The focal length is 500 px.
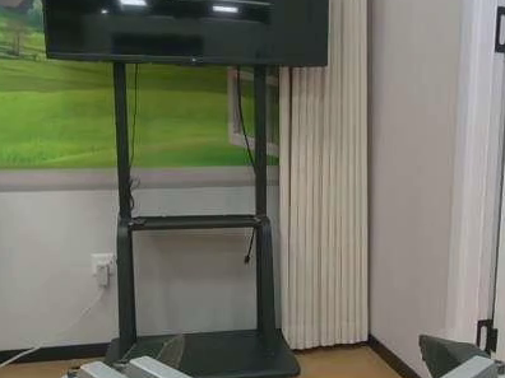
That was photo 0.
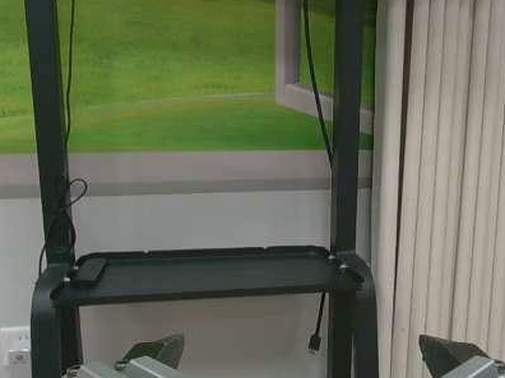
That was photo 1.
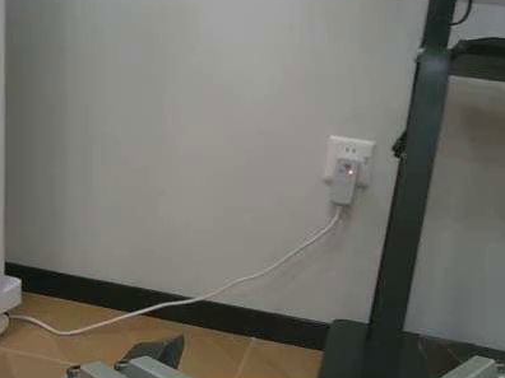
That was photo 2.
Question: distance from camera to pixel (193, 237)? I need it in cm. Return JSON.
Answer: {"estimate_cm": 103}

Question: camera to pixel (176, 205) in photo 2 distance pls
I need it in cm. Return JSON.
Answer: {"estimate_cm": 103}

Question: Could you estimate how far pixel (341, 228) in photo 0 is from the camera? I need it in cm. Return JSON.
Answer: {"estimate_cm": 202}

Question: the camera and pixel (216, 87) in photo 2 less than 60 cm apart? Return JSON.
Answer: {"estimate": false}

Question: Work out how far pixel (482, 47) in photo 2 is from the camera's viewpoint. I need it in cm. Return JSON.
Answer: {"estimate_cm": 62}

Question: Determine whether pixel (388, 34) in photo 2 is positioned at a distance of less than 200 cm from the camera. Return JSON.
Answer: {"estimate": true}

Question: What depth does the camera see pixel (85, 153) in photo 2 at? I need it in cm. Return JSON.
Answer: {"estimate_cm": 106}

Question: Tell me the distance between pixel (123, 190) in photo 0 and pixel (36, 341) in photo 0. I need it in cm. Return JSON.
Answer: {"estimate_cm": 74}

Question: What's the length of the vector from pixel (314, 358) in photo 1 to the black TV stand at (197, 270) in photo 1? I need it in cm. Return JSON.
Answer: {"estimate_cm": 42}

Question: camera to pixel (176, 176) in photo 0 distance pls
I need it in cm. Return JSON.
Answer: {"estimate_cm": 203}

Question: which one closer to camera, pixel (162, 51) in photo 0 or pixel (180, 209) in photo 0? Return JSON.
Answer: {"estimate": "pixel (162, 51) in photo 0"}

